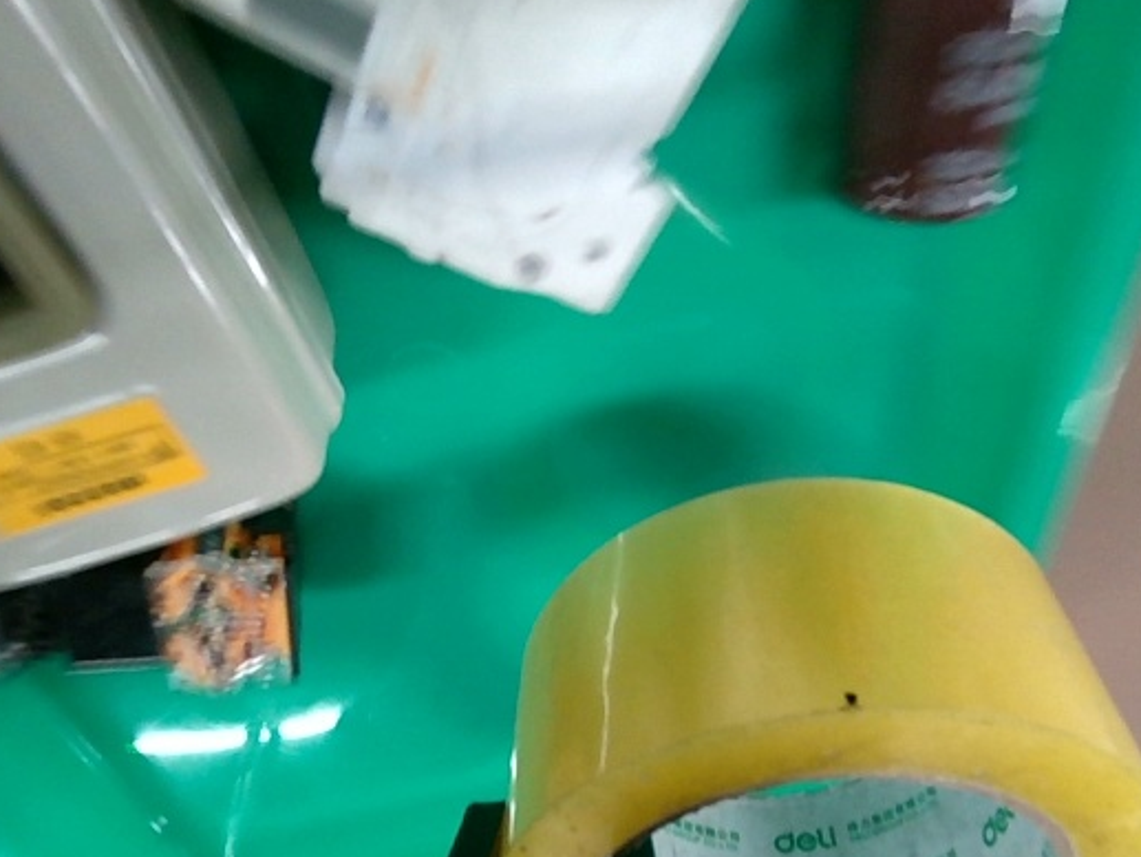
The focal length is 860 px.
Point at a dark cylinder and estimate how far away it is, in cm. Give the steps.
Pixel: (947, 100)
Edges: (855, 80), (1024, 112)
Size in pixels = sqrt((1024 - 855)^2 + (112 - 80)^2) = 172 px
Physical size: about 2.6 cm
Depth = focal length * physical size / size in pixels = 860 * 2.6 / 172 = 13.0 cm
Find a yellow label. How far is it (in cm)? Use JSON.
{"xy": [71, 467], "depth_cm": 11.7}
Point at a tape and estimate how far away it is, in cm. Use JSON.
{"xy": [848, 652], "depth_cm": 11.1}
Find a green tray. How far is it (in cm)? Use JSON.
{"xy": [473, 478], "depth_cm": 18.7}
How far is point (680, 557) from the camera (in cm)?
13.3
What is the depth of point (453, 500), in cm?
19.0
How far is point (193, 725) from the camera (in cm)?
22.3
